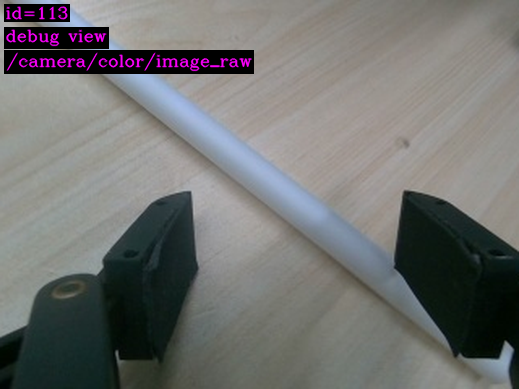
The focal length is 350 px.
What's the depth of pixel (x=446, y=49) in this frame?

7.2 inches

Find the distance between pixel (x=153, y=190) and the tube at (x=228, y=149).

1.1 inches

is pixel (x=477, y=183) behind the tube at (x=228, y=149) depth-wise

yes

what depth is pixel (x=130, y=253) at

2.7 inches

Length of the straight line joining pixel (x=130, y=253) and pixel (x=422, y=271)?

2.6 inches

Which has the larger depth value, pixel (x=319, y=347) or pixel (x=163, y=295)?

pixel (x=319, y=347)

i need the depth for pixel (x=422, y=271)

3.3 inches

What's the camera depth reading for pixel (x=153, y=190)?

4.6 inches

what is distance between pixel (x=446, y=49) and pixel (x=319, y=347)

6.6 inches

